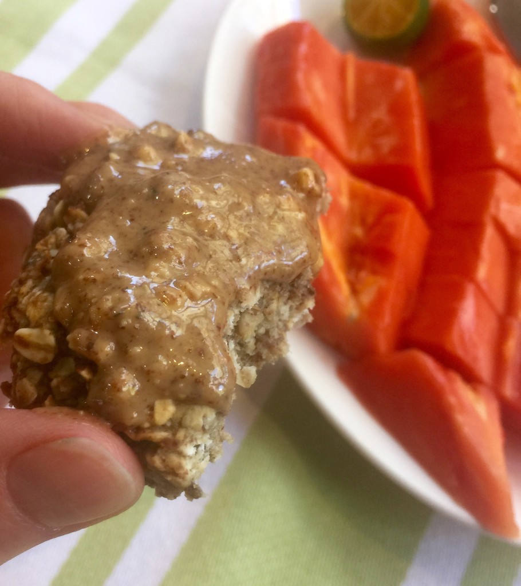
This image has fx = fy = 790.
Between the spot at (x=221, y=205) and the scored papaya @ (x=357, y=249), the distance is 3.5 in.
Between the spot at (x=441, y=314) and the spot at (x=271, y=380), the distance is 1.8 in.
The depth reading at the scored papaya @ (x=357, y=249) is 7.9 in.
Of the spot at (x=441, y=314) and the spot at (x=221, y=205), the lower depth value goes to the spot at (x=221, y=205).
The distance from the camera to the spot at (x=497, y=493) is 6.7 in.
